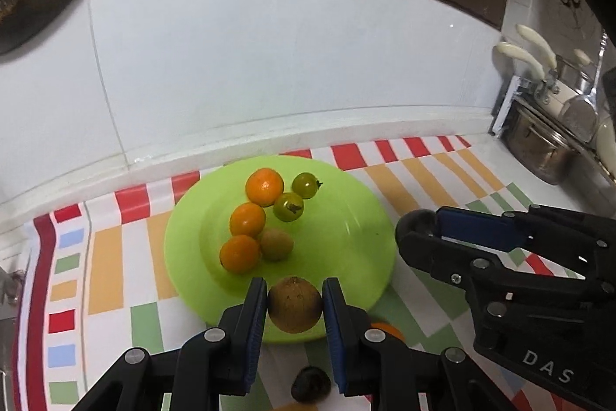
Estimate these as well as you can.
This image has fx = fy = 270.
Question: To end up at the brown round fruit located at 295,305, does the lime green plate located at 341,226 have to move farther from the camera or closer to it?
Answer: closer

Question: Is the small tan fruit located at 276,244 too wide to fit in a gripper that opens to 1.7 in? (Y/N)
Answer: N

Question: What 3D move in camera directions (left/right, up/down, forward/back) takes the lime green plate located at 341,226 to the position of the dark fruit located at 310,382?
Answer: left: 1.4 in; down: 3.9 in; back: 4.6 in

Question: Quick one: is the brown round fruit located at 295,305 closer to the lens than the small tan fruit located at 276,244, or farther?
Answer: closer

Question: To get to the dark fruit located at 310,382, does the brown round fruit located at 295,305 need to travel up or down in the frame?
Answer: down

